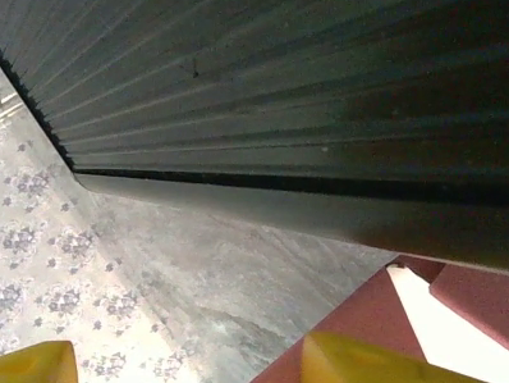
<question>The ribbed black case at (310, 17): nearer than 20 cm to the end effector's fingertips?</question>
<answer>Yep</answer>
